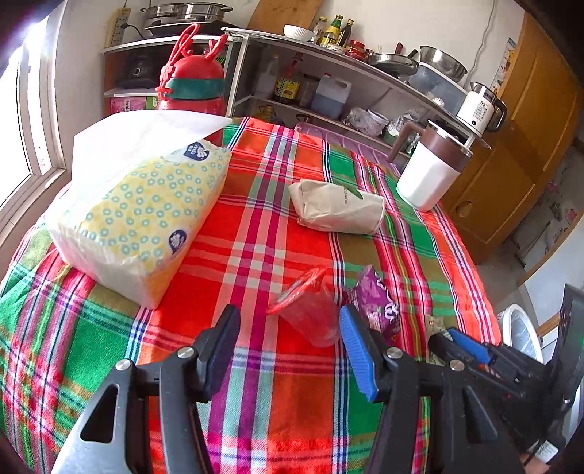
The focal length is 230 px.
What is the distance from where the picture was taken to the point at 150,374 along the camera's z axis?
0.065m

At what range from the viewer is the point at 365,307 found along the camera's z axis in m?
0.125

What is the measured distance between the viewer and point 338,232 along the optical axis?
8.63 inches

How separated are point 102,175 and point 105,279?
0.205 ft

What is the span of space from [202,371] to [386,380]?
2.59 inches

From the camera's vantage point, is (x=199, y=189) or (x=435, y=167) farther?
(x=435, y=167)

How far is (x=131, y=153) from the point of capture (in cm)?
10.5

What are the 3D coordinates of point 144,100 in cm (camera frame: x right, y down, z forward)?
(-67.0, -69.6, 70.4)

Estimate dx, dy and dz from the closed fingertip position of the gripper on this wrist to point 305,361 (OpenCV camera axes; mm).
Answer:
(11, 36, 1)

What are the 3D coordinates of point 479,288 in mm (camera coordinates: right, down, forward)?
(286, 57, 243)

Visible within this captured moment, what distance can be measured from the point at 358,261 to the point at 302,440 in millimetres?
155

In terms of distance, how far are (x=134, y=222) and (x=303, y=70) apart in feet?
3.769

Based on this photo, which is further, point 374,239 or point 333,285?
point 374,239

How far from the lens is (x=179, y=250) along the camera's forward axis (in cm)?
12.1

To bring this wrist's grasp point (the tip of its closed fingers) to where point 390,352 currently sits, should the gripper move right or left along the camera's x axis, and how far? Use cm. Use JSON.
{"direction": "right", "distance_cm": 4.0}

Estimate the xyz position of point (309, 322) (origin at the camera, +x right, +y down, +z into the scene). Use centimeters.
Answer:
(1.2, 4.2, 12.6)

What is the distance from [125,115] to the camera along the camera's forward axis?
0.103 metres

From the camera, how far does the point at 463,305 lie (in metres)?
0.207

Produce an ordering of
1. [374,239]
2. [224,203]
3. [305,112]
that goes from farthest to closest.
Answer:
[305,112] > [374,239] > [224,203]

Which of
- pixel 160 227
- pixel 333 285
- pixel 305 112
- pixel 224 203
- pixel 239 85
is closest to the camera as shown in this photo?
pixel 160 227

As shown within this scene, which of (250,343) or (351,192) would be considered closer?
(250,343)

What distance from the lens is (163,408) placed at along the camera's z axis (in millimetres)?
46

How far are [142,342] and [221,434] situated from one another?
0.232 feet

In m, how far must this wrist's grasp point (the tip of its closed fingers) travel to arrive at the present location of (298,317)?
0.010

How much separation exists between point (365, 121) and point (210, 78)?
1.014m

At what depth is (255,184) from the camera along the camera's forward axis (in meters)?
0.230

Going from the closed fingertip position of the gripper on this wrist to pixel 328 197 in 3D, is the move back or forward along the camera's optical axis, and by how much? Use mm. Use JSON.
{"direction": "forward", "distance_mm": 57}
